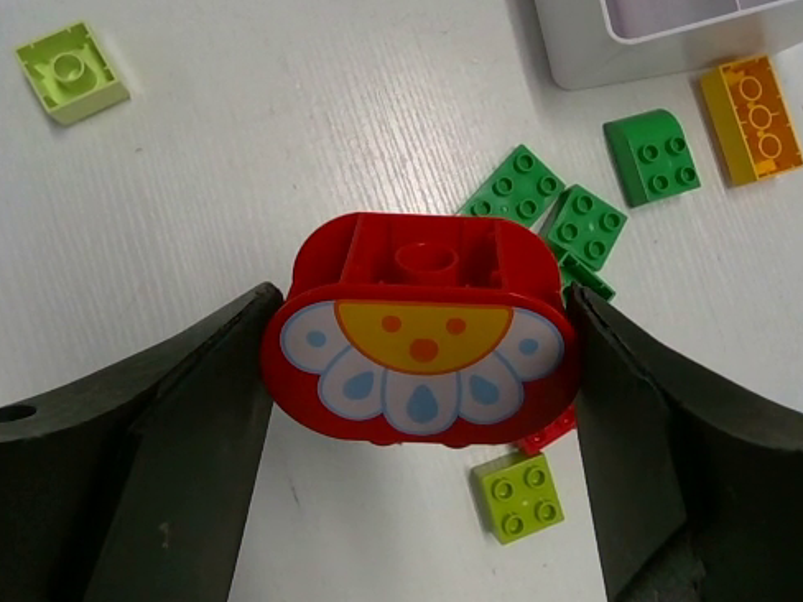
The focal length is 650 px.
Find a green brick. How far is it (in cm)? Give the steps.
Pixel: (647, 142)
Endpoints: (639, 116), (665, 197)
Size in the image = √((665 - 639)² + (197 - 116)²) = 85 px
Physical size ≈ 4.5 cm
Depth = focal length · physical size / size in the image = 650 · 4.5 / 85 = 34.4 cm
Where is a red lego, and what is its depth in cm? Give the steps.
Pixel: (422, 328)
Endpoints: (271, 325), (575, 335)
Size in the image = √((575 - 271)² + (335 - 325)²) = 304 px
Physical size ≈ 5.7 cm
Depth = focal length · physical size / size in the image = 650 · 5.7 / 304 = 12.2 cm
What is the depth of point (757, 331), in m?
0.345
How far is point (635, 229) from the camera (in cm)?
33.8
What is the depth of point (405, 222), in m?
0.143
